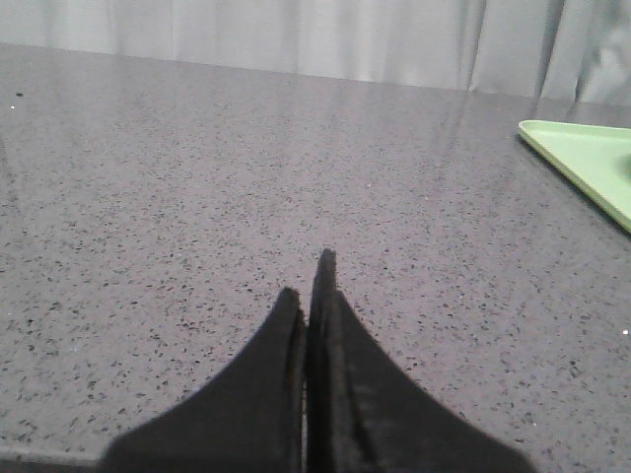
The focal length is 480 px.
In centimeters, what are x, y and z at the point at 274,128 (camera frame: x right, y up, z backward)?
(-4.1, 8.6, -48.0)

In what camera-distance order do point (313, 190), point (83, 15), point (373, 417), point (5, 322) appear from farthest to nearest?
point (83, 15) → point (313, 190) → point (5, 322) → point (373, 417)

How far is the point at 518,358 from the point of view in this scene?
0.22 metres

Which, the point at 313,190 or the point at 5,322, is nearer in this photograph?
the point at 5,322

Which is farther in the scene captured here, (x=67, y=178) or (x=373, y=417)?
(x=67, y=178)

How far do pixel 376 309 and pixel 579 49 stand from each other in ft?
2.12

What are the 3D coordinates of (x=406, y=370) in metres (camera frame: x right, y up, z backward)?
(0.038, -0.066, -0.205)

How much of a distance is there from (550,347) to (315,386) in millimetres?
169

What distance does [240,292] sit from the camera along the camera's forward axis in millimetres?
242

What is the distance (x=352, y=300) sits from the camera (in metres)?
0.24

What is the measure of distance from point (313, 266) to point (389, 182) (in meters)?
0.14

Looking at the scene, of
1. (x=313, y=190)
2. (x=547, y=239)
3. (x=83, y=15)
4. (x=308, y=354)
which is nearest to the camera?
(x=308, y=354)

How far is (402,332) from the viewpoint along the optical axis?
226mm

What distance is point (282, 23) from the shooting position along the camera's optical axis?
0.69 meters

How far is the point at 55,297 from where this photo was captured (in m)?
0.23

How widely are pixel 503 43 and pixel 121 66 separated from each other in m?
0.54

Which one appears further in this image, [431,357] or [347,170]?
[347,170]

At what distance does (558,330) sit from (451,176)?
191 millimetres

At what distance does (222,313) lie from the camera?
22.6 centimetres

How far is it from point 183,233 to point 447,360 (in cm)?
16.4

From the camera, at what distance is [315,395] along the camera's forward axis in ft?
0.32

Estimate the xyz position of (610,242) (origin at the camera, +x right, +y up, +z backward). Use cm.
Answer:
(19.7, -1.9, -32.6)

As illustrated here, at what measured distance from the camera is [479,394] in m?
0.20
